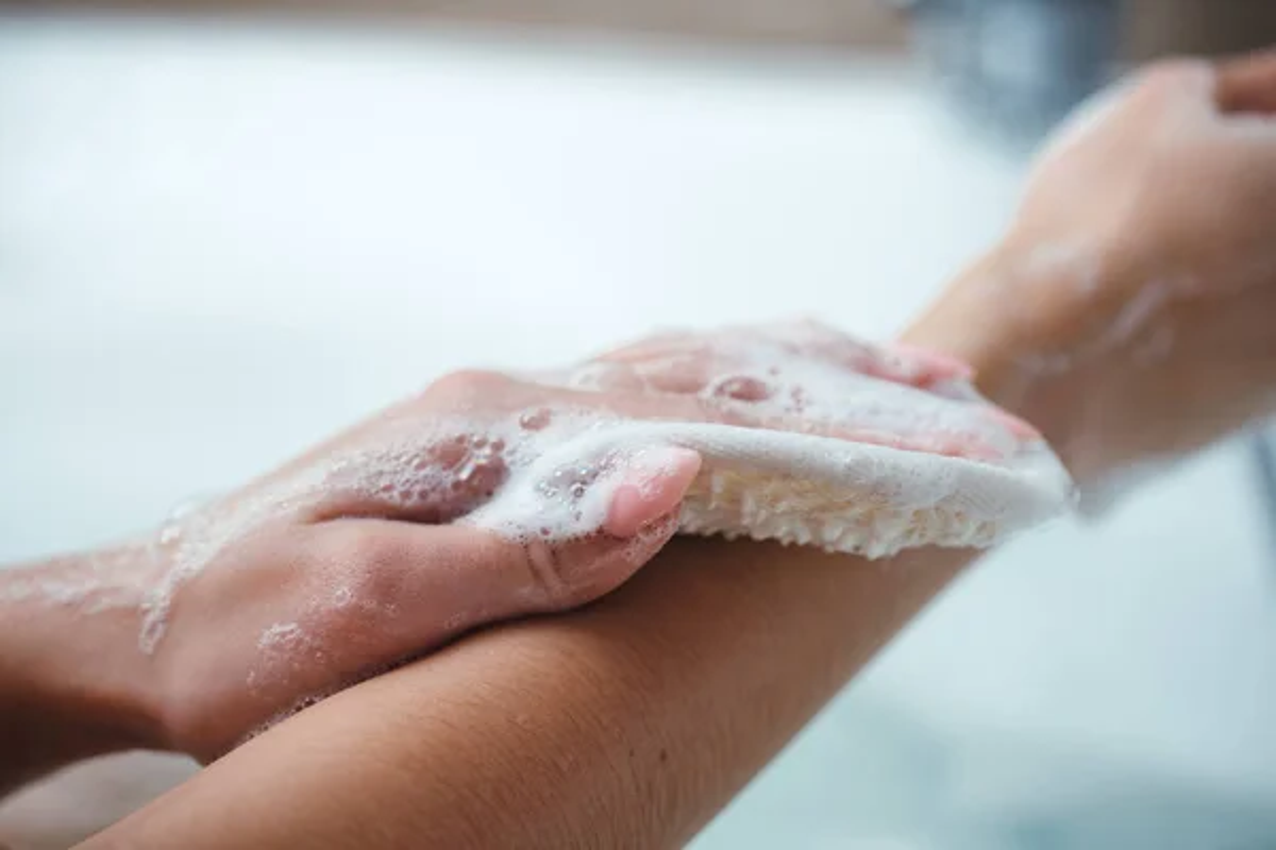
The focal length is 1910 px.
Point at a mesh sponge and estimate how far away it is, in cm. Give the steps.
Location: (809, 489)
Opposite edges: (498, 494), (1072, 502)
Size in pixels = √((1072 - 498)² + (502 - 494)²) = 574 px
Actual size ≈ 11.0 cm
Distance from the camera = focal length × actual size / size in pixels = 1910 × 11.0 / 574 = 36.6 cm
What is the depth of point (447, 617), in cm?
34.7
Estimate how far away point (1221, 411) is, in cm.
50.2
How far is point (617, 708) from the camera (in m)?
0.339
